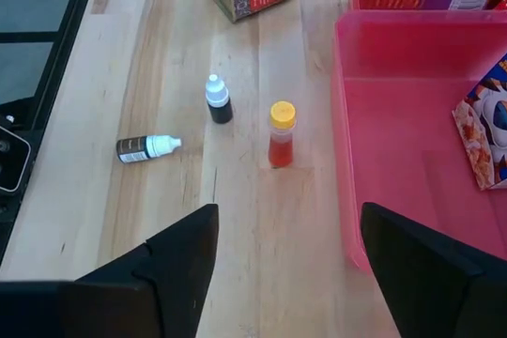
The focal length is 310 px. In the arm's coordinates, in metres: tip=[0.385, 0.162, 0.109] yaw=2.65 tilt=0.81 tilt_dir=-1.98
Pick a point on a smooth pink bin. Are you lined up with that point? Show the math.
Smooth pink bin: pixel (420, 161)
Going straight down, the gripper lands at: (298, 265)
Offset right in the image ≈ 0.101 m
Offset up in the image ≈ 0.080 m
Image right, in the arm's axes = (cos(yaw), sin(yaw)) = (cos(2.65), sin(2.65)) = (-0.882, 0.472)
Image up, in the arm's axes = (-sin(yaw), cos(yaw)) = (-0.472, -0.882)
Move = offset right · image right + offset up · image up = 0.101 · (-0.882, 0.472) + 0.080 · (-0.472, -0.882) = (-0.127, -0.023) m
New position = tip + move = (0.385, 0.162) + (-0.127, -0.023) = (0.258, 0.139) m
Distance to move = √((-0.127)² + (-0.023)²) = 0.129 m
Lined up (within 0.02 m)? 0.129 ≥ 0.02, so no
